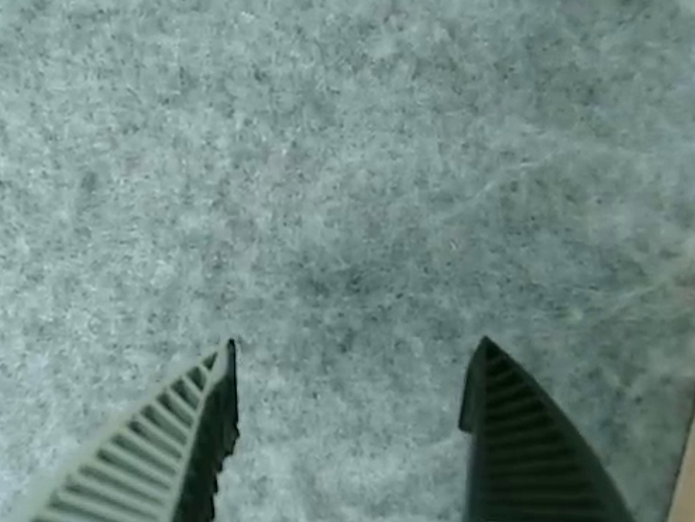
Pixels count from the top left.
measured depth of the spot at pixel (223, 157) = 0.16m.
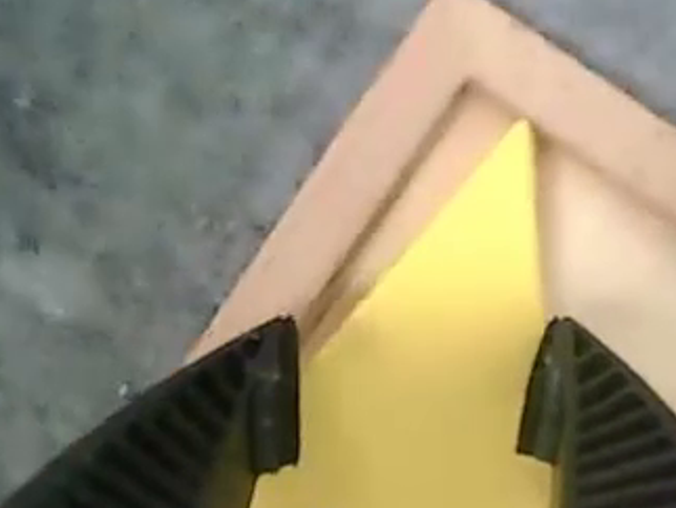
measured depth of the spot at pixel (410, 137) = 0.13m.
